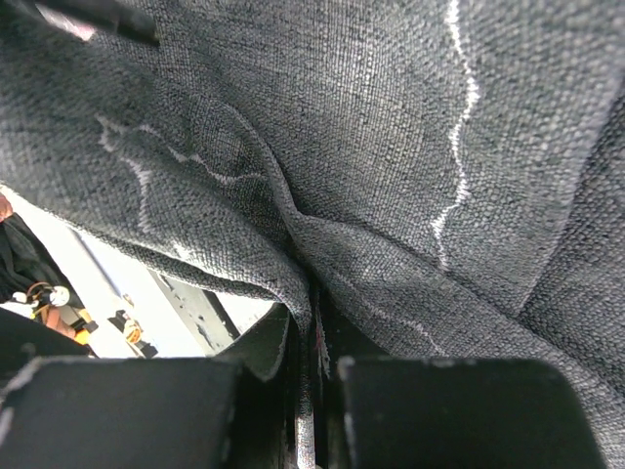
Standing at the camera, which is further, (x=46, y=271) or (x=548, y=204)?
(x=46, y=271)

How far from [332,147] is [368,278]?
0.122 feet

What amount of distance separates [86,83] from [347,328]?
0.09 meters

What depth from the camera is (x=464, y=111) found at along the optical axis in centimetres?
6.8

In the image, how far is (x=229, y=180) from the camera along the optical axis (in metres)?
0.12

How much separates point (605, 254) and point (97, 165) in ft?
0.36

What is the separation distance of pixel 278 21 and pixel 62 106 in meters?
0.05

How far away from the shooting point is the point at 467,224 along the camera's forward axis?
8.2 cm

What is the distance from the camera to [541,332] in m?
0.09

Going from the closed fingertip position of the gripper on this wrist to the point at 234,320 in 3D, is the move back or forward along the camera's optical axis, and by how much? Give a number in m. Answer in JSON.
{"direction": "forward", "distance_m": 0.126}

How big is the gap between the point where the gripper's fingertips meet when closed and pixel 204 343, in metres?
0.25

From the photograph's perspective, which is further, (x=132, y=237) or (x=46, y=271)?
(x=46, y=271)

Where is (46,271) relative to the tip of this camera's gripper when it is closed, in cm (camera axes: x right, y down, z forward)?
(-62.3, 6.3, 74.4)

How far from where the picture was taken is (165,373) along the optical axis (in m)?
0.03

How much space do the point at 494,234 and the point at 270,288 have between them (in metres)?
0.06

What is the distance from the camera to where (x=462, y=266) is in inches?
3.50

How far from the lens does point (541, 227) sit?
0.07 meters

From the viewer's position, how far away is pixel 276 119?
10.5 centimetres

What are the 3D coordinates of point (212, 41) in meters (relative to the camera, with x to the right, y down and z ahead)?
(-0.026, -0.052, 0.101)

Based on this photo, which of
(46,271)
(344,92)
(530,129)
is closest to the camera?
(530,129)

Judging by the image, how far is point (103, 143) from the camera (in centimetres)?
9.1

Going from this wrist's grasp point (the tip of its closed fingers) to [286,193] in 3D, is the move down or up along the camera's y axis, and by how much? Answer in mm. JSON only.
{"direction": "up", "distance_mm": 33}

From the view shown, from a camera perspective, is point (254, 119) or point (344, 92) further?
point (254, 119)

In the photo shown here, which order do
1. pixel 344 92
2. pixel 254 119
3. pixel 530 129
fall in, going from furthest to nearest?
pixel 254 119, pixel 344 92, pixel 530 129

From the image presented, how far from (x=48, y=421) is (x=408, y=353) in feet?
0.31

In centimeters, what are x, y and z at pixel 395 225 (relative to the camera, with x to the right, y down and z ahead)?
(2.1, -0.3, 9.7)

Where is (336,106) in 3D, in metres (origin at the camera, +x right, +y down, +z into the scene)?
(0.006, -0.031, 0.092)
